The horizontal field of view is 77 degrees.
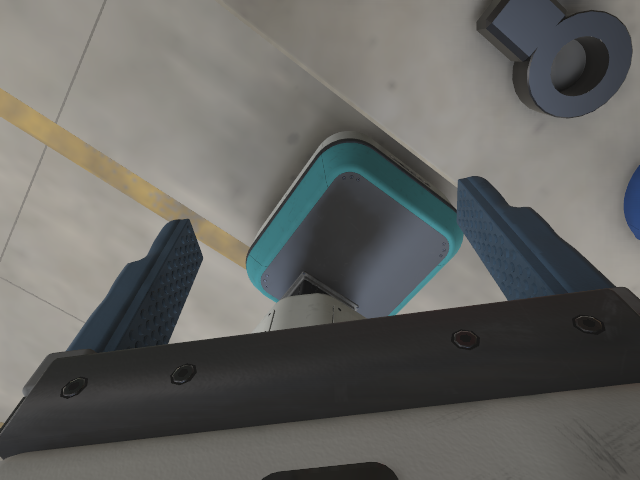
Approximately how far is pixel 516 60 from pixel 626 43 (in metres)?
0.070

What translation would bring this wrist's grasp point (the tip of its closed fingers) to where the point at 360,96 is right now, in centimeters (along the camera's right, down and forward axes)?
(3.2, -11.1, 16.9)

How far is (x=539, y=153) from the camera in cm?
34.4

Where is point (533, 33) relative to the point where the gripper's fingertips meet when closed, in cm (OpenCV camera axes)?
(14.8, -13.7, 11.7)

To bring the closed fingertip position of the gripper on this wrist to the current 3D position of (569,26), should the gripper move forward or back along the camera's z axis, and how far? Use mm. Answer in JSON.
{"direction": "forward", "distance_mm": 114}

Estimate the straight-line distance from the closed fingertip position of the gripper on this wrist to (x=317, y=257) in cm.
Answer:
85.4

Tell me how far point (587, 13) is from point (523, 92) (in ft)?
0.197

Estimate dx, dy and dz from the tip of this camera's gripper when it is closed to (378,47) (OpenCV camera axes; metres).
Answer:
(0.045, -0.144, 0.153)

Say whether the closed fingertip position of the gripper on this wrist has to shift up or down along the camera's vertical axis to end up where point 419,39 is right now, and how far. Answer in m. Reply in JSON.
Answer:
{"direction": "up", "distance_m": 0.149}

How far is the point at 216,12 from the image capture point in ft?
3.400

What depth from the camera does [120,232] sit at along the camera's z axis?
1.319m

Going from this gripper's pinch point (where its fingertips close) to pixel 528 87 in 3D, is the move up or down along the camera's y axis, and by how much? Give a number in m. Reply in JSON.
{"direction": "up", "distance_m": 0.105}

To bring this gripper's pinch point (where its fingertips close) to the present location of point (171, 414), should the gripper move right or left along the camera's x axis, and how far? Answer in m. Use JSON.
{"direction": "left", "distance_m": 0.026}

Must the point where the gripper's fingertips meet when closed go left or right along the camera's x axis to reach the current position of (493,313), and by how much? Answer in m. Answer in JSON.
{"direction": "right", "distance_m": 0.030}

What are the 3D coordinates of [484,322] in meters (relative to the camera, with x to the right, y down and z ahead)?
(0.030, 0.015, 0.072)

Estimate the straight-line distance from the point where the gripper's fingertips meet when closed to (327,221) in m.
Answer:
0.811

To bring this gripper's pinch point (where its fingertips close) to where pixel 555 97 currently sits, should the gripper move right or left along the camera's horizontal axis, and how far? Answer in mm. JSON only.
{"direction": "right", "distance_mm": 173}

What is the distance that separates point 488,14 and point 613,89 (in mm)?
108

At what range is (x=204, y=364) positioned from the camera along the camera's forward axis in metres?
0.074

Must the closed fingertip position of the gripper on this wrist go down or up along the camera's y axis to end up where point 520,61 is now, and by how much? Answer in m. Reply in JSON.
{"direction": "up", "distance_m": 0.124}
